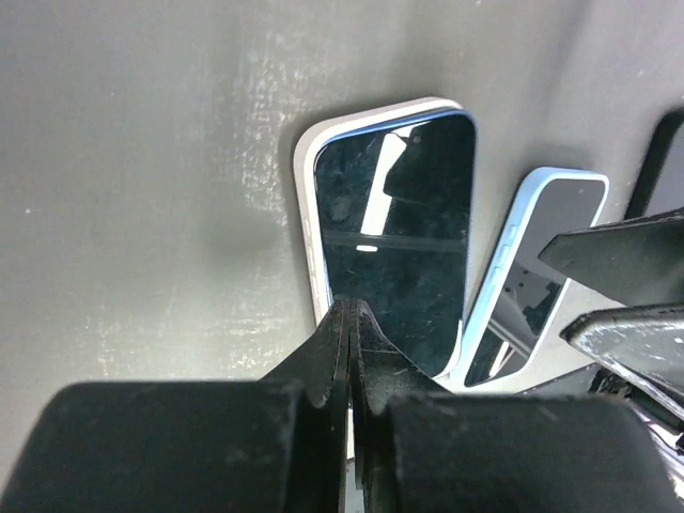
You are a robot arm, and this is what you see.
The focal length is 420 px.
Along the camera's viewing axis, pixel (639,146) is 275 mm out.
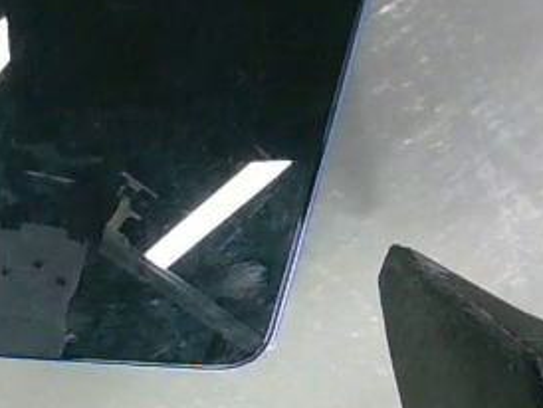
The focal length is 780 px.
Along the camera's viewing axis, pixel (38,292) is 153 mm out.
